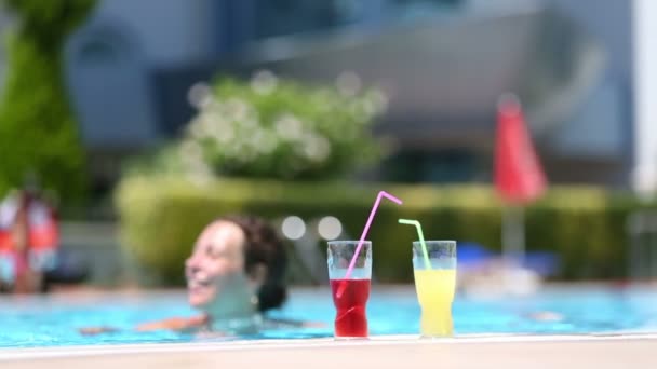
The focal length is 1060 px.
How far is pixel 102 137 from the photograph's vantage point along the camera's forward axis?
2295cm

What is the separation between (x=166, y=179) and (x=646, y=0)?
14848 mm

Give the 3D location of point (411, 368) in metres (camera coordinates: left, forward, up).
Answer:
(-0.24, 3.04, -0.53)

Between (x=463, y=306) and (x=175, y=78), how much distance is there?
14121mm

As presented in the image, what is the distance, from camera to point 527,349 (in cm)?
333

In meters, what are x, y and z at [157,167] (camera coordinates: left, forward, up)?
(3.19, 19.70, 0.31)

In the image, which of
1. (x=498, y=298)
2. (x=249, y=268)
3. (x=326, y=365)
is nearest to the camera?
(x=326, y=365)

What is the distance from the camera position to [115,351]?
3160mm

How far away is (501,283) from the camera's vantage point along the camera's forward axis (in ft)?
44.1

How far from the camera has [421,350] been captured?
3.31 metres

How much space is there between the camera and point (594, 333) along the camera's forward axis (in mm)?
3916

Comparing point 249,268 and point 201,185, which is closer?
point 249,268

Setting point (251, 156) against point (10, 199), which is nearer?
point (10, 199)

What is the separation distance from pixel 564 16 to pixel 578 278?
6219 mm

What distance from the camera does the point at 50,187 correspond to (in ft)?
56.2

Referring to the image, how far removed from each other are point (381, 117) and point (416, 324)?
15.1 meters

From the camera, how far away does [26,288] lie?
12352 millimetres

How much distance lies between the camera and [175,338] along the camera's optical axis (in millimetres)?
5180

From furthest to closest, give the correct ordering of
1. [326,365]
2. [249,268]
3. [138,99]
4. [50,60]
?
[138,99] → [50,60] → [249,268] → [326,365]

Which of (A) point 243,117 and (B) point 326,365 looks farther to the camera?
(A) point 243,117

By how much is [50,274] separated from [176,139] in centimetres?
1043

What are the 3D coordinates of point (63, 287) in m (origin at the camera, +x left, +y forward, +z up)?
(3.45, 13.77, -1.34)

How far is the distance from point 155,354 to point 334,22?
2243 cm
